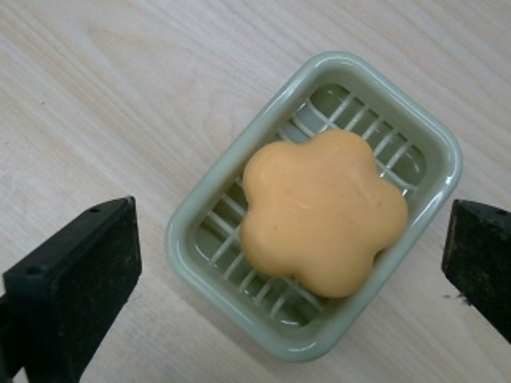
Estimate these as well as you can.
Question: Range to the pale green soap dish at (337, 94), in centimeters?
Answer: About 16.7 centimeters.

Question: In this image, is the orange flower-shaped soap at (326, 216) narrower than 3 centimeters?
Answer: Nope.

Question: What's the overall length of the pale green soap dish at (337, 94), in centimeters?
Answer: About 11.9 centimeters.

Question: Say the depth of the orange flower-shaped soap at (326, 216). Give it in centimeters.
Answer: About 12.6 centimeters.

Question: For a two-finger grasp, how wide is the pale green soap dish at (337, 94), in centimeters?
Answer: About 8.5 centimeters.

